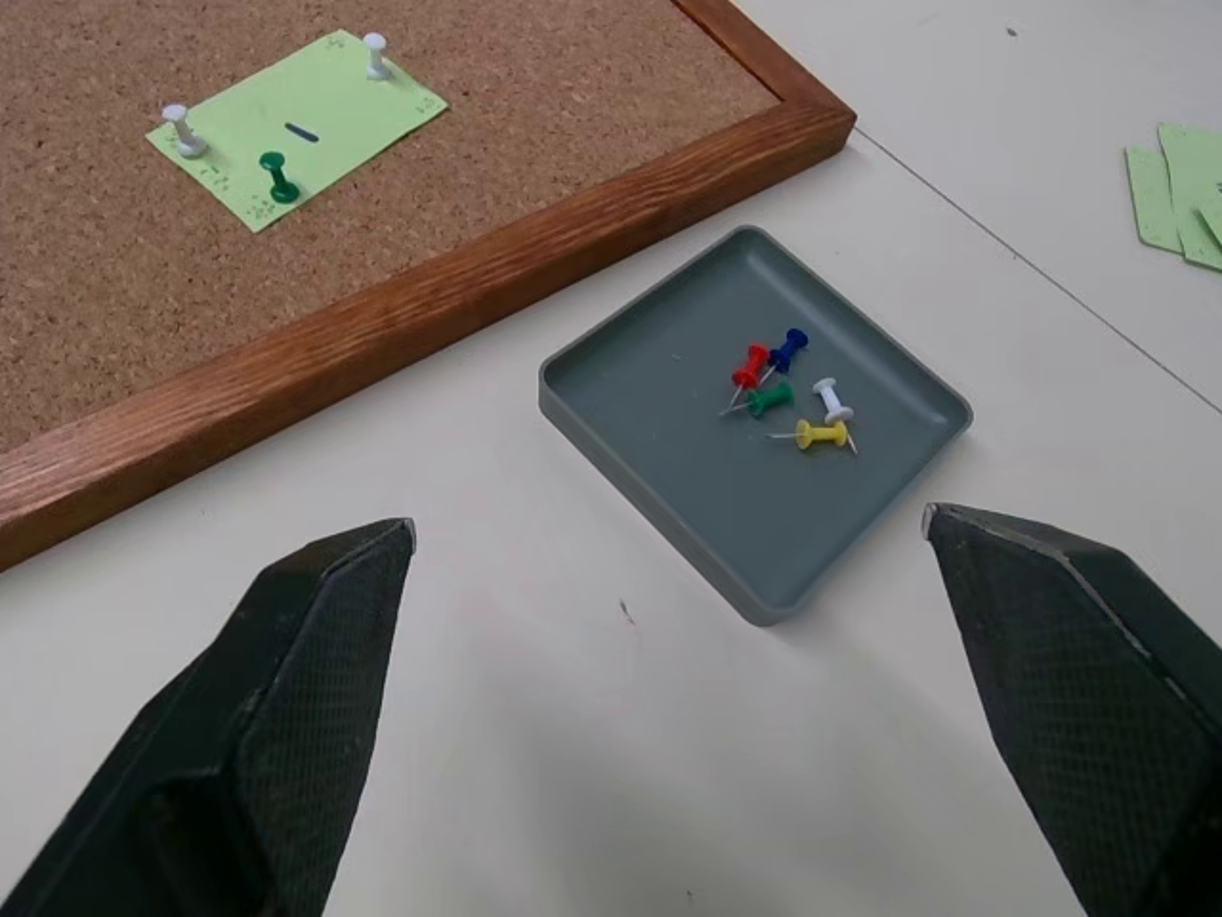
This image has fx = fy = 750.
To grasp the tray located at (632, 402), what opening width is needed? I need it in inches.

approx. 3.6 in

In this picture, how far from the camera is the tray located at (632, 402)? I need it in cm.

approx. 21.4 cm

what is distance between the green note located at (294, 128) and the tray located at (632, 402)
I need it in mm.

approx. 134 mm

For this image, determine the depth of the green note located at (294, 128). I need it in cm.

approx. 22.7 cm

